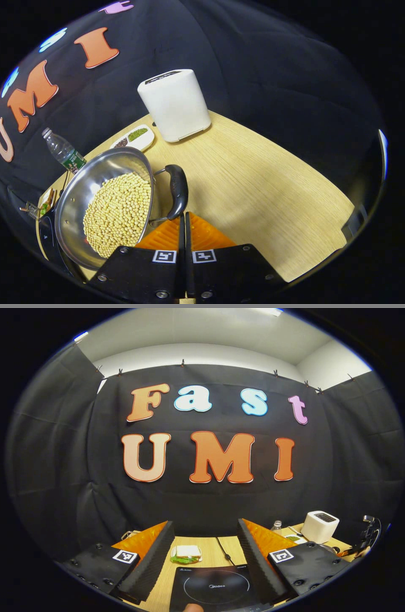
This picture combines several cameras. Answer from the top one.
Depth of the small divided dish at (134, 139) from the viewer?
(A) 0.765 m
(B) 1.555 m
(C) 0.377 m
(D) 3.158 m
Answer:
C
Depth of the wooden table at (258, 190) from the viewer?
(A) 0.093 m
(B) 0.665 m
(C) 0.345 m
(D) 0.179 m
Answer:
D
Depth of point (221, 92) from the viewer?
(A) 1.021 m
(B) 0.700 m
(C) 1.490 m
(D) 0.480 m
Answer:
B
